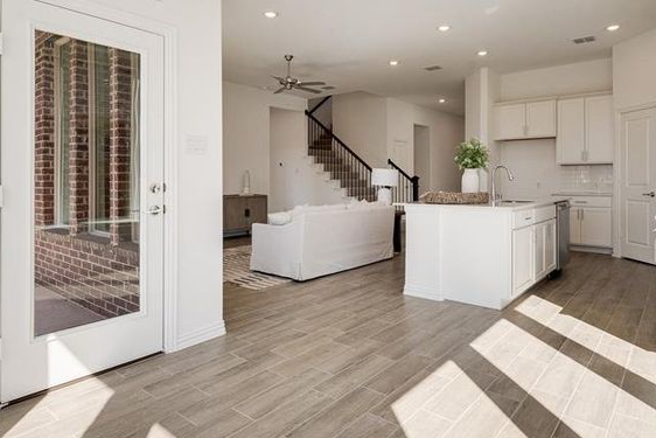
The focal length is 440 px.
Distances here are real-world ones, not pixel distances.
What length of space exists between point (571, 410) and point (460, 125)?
469 inches

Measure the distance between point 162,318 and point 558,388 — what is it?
239cm

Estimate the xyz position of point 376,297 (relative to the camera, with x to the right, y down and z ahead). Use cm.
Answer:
(48, 73, 426)

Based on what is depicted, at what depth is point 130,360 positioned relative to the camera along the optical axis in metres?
2.84

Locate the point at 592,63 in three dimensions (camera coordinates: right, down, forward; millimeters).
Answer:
(4385, -2573, 6817)

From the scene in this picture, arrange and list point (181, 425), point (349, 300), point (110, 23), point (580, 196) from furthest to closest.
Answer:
point (580, 196)
point (349, 300)
point (110, 23)
point (181, 425)

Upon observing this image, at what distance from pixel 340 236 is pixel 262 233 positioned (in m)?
0.93

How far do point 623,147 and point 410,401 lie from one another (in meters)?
5.74

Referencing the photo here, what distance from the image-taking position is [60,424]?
2178 mm

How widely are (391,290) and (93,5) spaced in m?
3.43

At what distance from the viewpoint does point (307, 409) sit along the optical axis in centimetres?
226

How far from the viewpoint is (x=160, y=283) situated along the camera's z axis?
116 inches

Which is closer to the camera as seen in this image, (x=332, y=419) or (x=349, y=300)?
(x=332, y=419)

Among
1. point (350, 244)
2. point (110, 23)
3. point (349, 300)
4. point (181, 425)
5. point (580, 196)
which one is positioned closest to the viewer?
point (181, 425)

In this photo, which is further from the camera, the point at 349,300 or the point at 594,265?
the point at 594,265

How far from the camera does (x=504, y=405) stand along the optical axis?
2219mm

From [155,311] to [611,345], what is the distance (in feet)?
9.95

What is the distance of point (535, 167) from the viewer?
755 centimetres

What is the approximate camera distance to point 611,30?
17.9 feet

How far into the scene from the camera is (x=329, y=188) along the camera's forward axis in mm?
10238

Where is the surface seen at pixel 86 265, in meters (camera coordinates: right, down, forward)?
(-1.38, 0.26, 2.66)

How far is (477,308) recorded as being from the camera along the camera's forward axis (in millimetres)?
3856

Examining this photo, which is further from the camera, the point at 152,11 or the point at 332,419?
the point at 152,11
